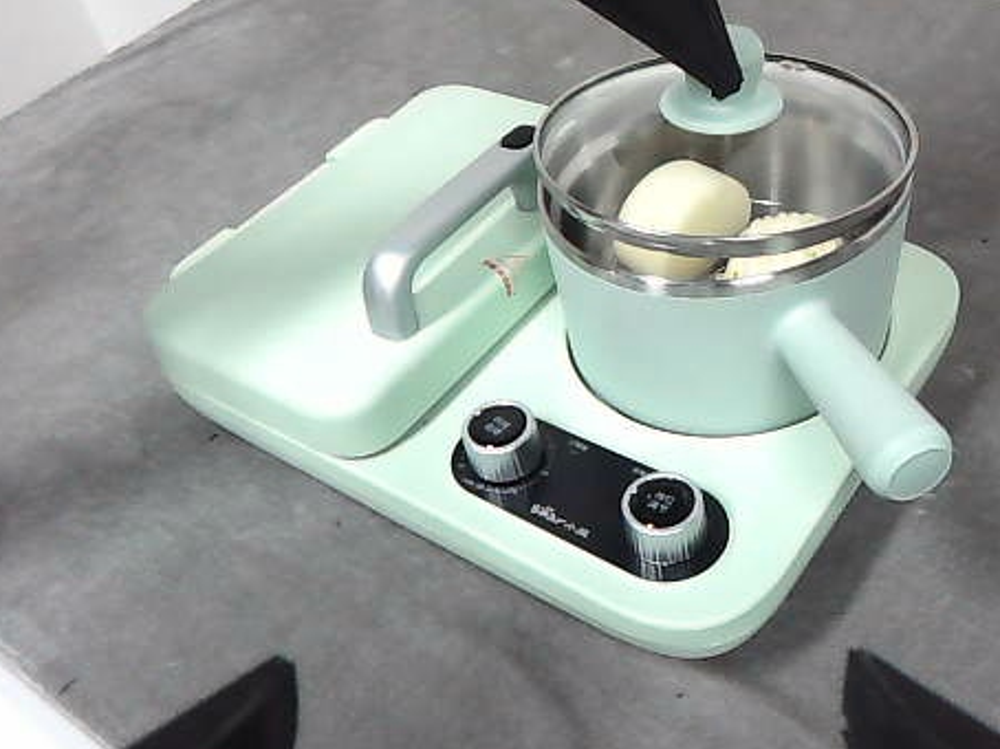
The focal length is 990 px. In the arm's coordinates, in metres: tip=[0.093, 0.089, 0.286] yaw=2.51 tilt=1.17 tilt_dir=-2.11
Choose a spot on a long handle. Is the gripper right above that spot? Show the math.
Long handle: pixel (893, 439)
Going straight down, the gripper lands: below the picture
Offset right in the picture ≈ 0.084 m
Offset up in the picture ≈ 0.175 m
Picture right, in the arm's axes = (cos(yaw), sin(yaw)) = (cos(2.51), sin(2.51)) = (-0.807, 0.590)
Picture up, in the arm's axes = (-sin(yaw), cos(yaw)) = (-0.590, -0.807)
Move = offset right * picture right + offset up * picture up = 0.084 * (-0.807, 0.590) + 0.175 * (-0.590, -0.807) = (-0.171, -0.092) m
Goal = tip + move = (0.093, 0.089) + (-0.171, -0.092) = (-0.078, -0.003) m
Distance to move = sqrt((-0.171)^2 + (-0.092)^2) = 0.194 m
Lined up (within 0.02 m)? 0.194 >= 0.02, so no
